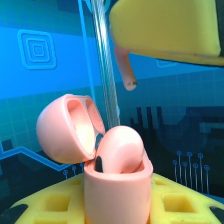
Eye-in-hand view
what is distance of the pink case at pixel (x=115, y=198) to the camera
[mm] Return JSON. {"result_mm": 49}
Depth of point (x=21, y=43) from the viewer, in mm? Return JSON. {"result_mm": 562}
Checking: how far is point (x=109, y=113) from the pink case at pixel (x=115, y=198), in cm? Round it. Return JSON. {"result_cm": 77}
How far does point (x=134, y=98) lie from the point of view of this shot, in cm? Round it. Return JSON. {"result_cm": 76}
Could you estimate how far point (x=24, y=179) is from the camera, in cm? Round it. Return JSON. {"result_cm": 56}
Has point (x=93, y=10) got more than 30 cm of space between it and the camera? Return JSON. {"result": true}
